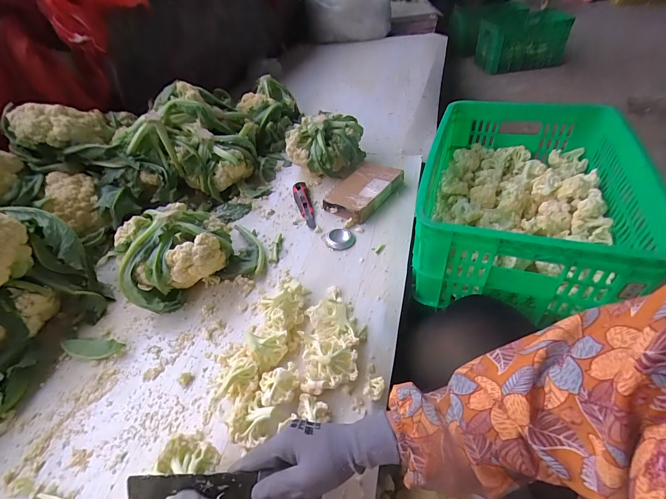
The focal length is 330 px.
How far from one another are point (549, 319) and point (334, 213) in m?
0.485

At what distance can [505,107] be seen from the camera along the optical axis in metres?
0.960

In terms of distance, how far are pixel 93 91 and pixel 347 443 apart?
1245mm

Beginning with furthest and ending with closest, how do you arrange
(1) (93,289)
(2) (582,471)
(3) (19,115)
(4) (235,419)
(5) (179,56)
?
(5) (179,56) > (3) (19,115) > (1) (93,289) > (4) (235,419) > (2) (582,471)

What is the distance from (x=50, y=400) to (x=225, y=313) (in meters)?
0.292

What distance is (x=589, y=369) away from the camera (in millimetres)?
288

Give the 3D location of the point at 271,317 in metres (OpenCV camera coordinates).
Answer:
(-0.106, 0.116, 0.556)

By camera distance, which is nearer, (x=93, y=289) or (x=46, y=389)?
(x=46, y=389)

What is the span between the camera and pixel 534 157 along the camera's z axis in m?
0.917

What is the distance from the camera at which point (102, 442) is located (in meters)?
0.460

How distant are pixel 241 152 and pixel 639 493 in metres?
0.919

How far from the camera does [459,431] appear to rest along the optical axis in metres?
0.329

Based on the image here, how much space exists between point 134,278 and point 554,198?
0.870 metres

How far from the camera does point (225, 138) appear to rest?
2.971ft

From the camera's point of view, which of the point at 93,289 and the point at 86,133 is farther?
the point at 86,133

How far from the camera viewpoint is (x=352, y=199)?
777 mm

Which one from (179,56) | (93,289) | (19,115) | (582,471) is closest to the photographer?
(582,471)

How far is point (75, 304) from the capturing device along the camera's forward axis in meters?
0.634

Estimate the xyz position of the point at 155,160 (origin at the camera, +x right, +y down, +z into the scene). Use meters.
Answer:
(-0.436, -0.219, 0.798)

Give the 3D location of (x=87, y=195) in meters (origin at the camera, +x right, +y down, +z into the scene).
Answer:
(-0.569, -0.126, 0.751)

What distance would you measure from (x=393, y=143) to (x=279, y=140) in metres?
0.455

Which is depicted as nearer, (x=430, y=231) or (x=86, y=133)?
(x=430, y=231)

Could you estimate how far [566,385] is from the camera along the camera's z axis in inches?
11.76
